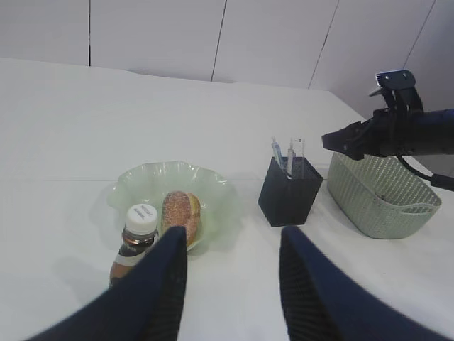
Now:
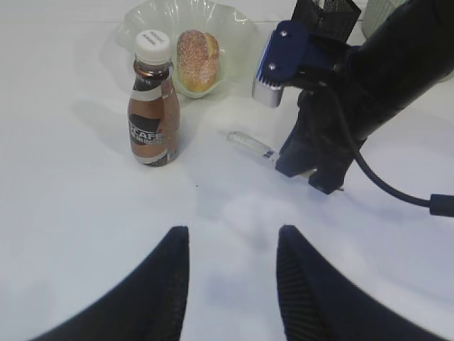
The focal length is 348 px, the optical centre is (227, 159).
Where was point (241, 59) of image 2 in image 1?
[221, 215]
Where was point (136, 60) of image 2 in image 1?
[125, 229]
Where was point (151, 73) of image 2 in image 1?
[137, 241]
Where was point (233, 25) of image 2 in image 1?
[214, 186]
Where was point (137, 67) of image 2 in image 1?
[125, 235]
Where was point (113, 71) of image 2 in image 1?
[100, 227]
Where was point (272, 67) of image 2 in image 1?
moved
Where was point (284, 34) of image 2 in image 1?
moved
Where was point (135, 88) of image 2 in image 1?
[120, 253]
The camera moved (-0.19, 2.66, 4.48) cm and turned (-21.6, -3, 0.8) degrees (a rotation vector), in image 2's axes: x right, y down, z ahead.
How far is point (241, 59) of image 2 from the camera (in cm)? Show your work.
In image 1: (221, 215)
Lens distortion: small
Corrected for the turn = (221, 215) rotated by (21.6, 3, -0.8) degrees = (239, 82)
Parallax in y = 82 - 59 = 23 px
Pixels from centre = 82 - 159 = -77 px
Depth = (focal length * move down - pixels from centre * move ahead) / parallax = (348 * 2.66 - (-77) * 4.48) / 23 = (925.68 - (-344.96)) / 23 = 1270.64 / 23 = 55.2 cm
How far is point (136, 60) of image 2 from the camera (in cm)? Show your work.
In image 1: (125, 229)
Lens distortion: small
Corrected for the turn = (125, 229) rotated by (21.6, 3, -0.8) degrees = (145, 97)
Parallax in y = 97 - 60 = 37 px
Pixels from centre = 97 - 159 = -62 px
Depth = (focal length * move down - pixels from centre * move ahead) / parallax = (348 * 2.66 - (-62) * 4.48) / 37 = (925.68 - (-277.76)) / 37 = 1203.44 / 37 = 32.5 cm
